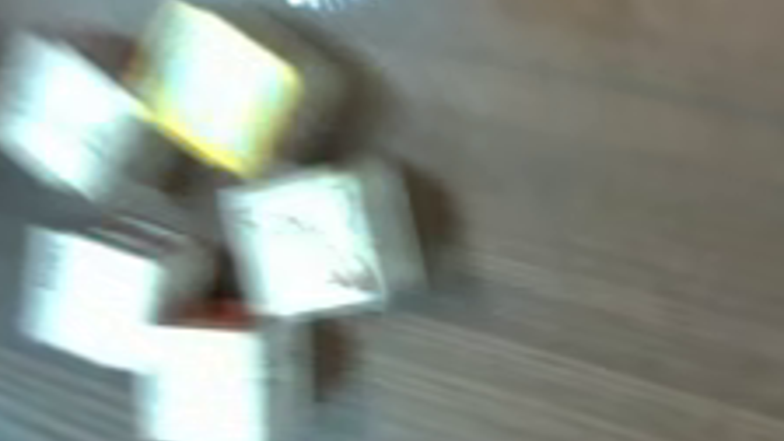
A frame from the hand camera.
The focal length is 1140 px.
[INFO] breadth of the white cube seen at [323, 236]: 44 millimetres.
[INFO] lens-to-white cube seen at [323, 236] distance: 265 millimetres.
